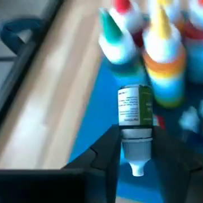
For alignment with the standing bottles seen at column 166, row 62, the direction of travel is right.
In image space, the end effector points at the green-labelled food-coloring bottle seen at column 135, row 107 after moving up.
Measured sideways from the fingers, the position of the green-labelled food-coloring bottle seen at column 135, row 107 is 3 mm left.
